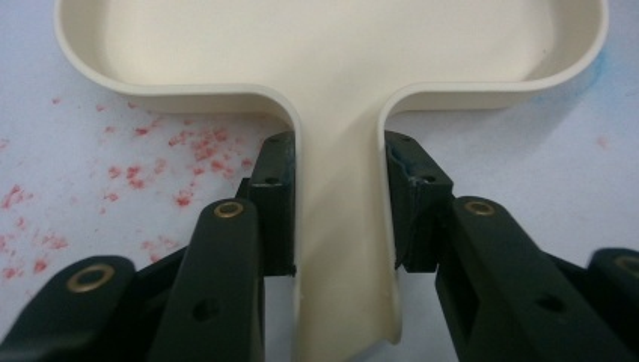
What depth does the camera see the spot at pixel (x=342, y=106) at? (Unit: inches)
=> Depth: 4.2 in.
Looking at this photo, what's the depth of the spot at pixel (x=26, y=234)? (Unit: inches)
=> Its depth is about 4.5 in.
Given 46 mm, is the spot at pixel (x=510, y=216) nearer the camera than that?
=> No.
